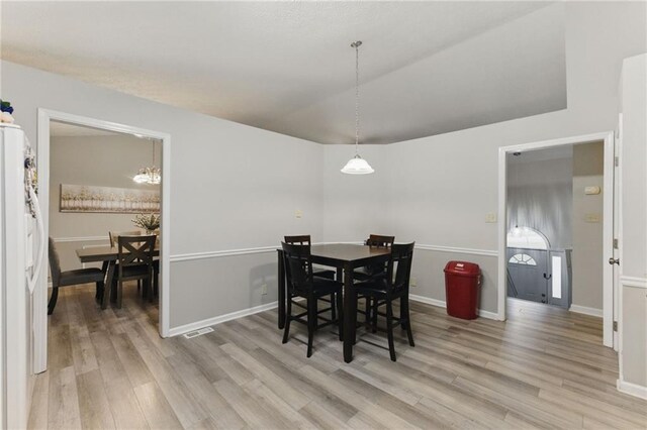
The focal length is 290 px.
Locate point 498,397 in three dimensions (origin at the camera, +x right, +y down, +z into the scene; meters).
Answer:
(1.20, 1.25, 1.97)

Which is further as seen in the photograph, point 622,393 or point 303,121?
point 303,121

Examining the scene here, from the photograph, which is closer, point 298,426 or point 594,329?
point 298,426

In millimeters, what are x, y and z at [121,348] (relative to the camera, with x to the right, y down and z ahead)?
(-1864, 1238, 2658)

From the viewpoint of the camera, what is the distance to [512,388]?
6.79ft

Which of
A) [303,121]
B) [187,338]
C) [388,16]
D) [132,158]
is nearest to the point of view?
[388,16]

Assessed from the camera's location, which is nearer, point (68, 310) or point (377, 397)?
point (377, 397)

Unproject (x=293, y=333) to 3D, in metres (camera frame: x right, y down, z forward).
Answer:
(-0.31, 1.25, 3.04)

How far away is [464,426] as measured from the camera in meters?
1.71

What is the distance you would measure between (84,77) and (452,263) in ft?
15.2

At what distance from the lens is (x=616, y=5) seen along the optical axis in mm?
2502

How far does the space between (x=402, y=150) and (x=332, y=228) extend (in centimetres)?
160

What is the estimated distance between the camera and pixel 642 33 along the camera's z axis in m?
2.43

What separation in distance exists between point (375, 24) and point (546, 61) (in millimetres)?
1907

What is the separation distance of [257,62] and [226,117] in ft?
6.41

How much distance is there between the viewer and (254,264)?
12.1ft

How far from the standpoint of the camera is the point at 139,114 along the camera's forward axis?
9.00 ft

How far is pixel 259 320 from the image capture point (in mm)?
3402

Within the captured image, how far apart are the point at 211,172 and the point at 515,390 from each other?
337cm

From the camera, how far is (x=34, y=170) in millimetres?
2064

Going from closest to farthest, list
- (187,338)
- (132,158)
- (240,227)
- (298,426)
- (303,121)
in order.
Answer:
(298,426), (187,338), (240,227), (303,121), (132,158)

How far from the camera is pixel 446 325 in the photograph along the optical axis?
323 cm

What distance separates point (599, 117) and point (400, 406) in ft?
10.4
